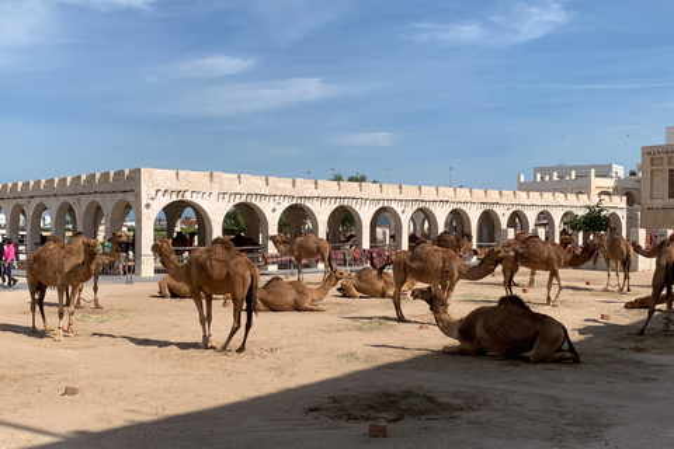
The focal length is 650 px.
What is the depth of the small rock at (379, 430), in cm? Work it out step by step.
Opposite edges: (367, 430), (388, 430)
Physical size ≈ 18.7 cm
Size in the image = 388 - 367 = 21 px
Depth = focal length · physical size / size in the image = 650 · 18.7 / 21 = 578.8 cm
